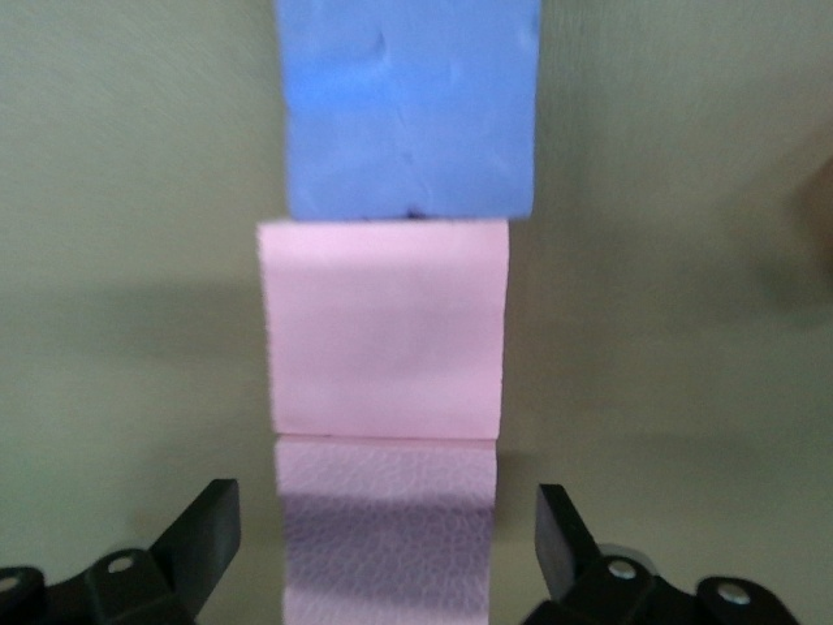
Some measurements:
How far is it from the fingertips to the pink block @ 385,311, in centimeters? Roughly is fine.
Approx. 7 cm.
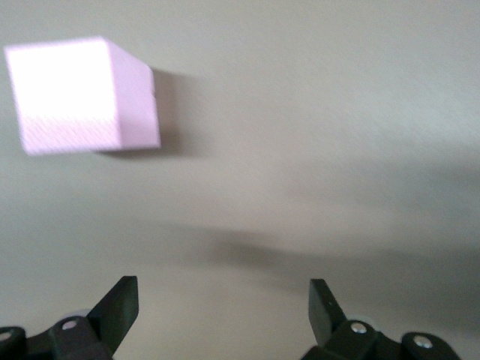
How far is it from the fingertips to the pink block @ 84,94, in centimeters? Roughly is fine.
Approx. 14 cm.
